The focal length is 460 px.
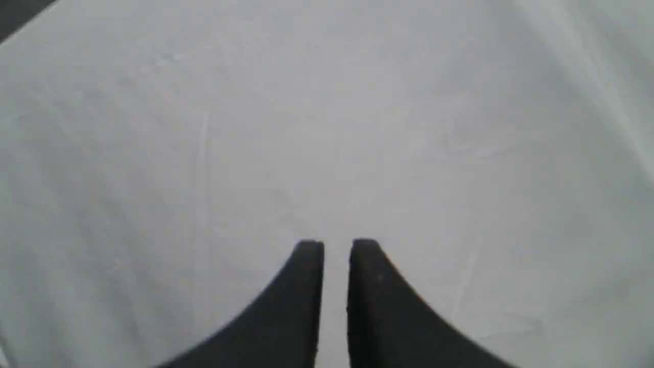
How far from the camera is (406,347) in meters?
0.068

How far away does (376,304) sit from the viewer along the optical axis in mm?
83

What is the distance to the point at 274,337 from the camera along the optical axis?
71mm

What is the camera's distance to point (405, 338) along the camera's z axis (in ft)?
0.235
